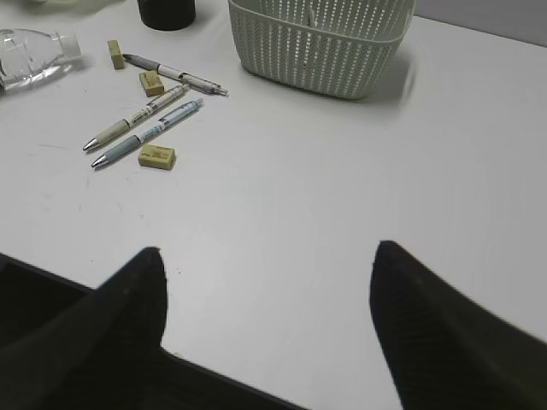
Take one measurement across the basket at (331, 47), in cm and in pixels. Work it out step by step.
True span ≈ 18.6 cm
Edge pixels: (237, 49), (396, 49)
Apparent span = 396 - 237 = 159 px
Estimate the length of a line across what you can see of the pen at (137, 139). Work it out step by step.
True span ≈ 14.4 cm
Edge pixels: (93, 167), (202, 99)
Apparent span = √((202 - 93)² + (167 - 99)²) = 128 px
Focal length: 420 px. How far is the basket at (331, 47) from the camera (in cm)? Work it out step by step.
Distance from the camera = focal length · true span / apparent span = 420 · 18.6 / 159 = 49.1 cm
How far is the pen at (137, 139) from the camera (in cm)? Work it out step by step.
Distance from the camera = focal length · true span / apparent span = 420 · 14.4 / 128 = 47.2 cm
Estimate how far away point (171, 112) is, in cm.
47.3
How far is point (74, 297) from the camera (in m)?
0.364
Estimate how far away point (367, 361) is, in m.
0.326
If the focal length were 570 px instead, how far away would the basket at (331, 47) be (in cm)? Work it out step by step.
Distance from the camera = focal length · true span / apparent span = 570 · 18.6 / 159 = 66.7 cm
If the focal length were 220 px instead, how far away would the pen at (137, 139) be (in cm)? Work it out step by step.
Distance from the camera = focal length · true span / apparent span = 220 · 14.4 / 128 = 24.8 cm
